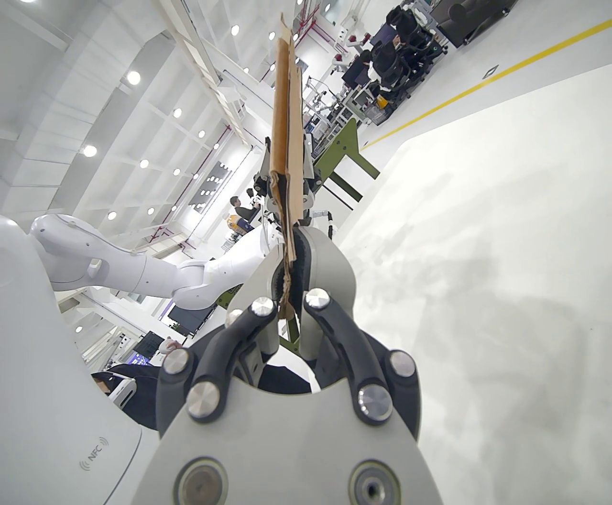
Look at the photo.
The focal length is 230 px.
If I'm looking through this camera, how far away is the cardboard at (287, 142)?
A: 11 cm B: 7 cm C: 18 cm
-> A
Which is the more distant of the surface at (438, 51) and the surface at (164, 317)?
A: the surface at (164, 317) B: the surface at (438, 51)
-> A
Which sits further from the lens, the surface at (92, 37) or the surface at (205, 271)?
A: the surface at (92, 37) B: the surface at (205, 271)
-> A
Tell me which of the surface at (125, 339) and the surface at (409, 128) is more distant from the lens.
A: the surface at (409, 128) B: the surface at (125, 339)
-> B
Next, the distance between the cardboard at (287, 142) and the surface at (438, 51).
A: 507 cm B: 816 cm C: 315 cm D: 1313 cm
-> A
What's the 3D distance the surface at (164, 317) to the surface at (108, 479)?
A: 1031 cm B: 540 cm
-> B
